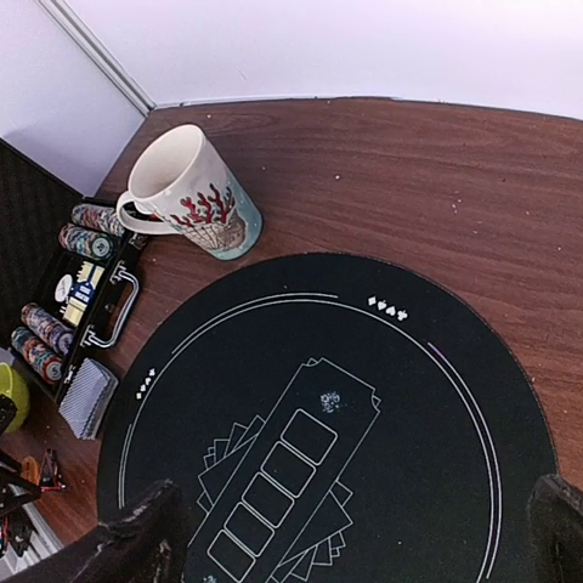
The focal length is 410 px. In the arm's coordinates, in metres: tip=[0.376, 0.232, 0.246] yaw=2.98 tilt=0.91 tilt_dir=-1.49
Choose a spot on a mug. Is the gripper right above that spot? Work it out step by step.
Mug: at (180, 182)
Spot straight below the gripper: (450, 487)
Gap right in the image ≈ -0.190 m
Gap up in the image ≈ 0.247 m
Image right, in the arm's axes = (cos(yaw), sin(yaw)) = (cos(2.98), sin(2.98)) = (-0.987, 0.161)
Image up, in the arm's axes = (-sin(yaw), cos(yaw)) = (-0.161, -0.987)
Move = gap right · image right + gap up · image up = -0.190 · (-0.987, 0.161) + 0.247 · (-0.161, -0.987) = (0.148, -0.274) m
New position = tip + move = (0.376, 0.232) + (0.148, -0.274) = (0.524, -0.042) m
Length of the move = √(0.148² + (-0.274)²) = 0.311 m
Lined up (within 0.02 m)? 0.311 ≥ 0.02, so no
